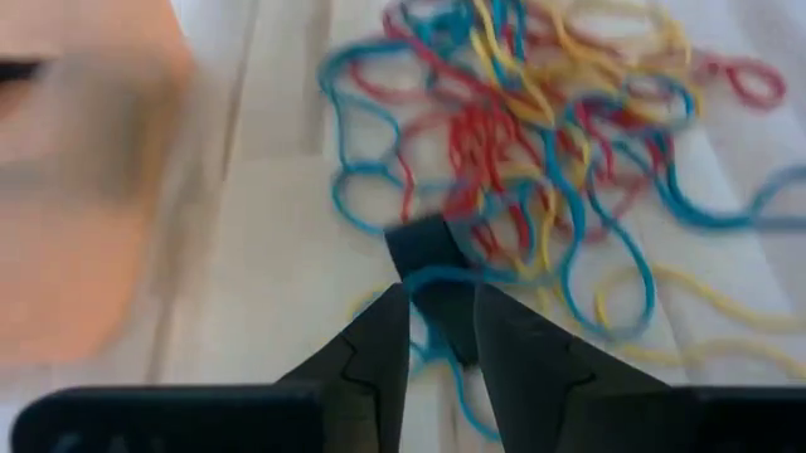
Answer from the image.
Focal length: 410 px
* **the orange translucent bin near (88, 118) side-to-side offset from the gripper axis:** Left 16.7 cm.
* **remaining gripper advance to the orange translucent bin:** 10.8 cm.
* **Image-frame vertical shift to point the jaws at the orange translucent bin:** Up.
